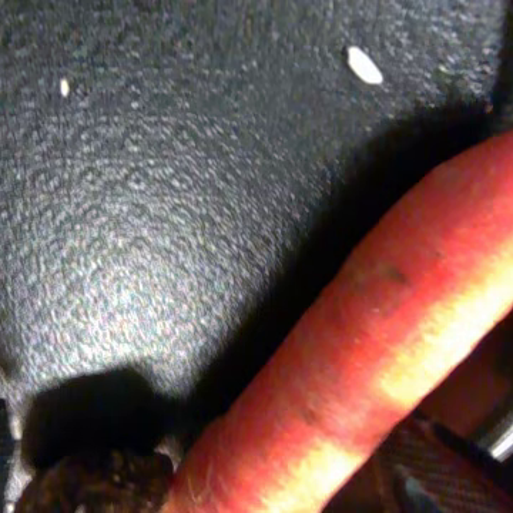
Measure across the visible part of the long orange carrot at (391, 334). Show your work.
Actual span ≈ 2.3 cm
Edges: (333, 280), (441, 381)
Span in pixels = √((441 − 333)² + (381 − 280)²) = 148 px
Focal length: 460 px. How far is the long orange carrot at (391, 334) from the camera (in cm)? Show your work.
Distance from the camera = focal length × actual span ÷ span in pixels = 460 × 2.3 ÷ 148 = 7.1 cm
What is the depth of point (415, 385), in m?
0.07
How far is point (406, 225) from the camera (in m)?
0.07
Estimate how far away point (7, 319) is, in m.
0.09
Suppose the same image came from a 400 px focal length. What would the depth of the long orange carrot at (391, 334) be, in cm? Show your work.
Distance from the camera = focal length × actual span ÷ span in pixels = 400 × 2.3 ÷ 148 = 6.2 cm
